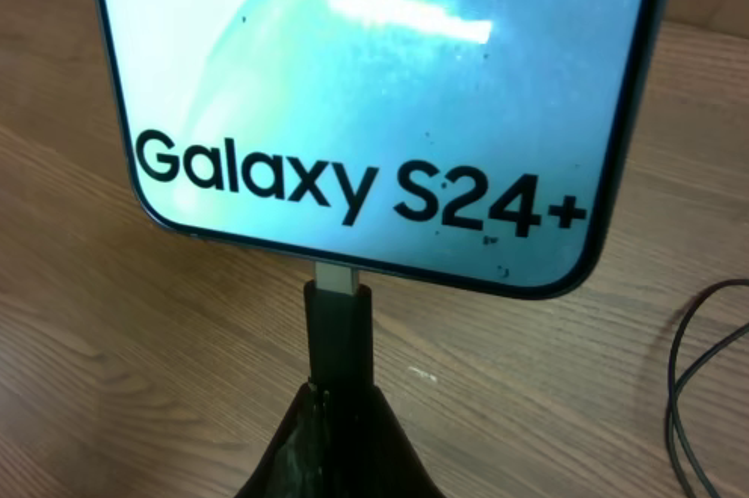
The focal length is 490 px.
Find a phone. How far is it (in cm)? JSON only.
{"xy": [373, 95], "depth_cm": 6.4}
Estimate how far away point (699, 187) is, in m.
0.420
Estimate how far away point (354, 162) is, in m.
0.069
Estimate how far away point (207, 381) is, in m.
0.469
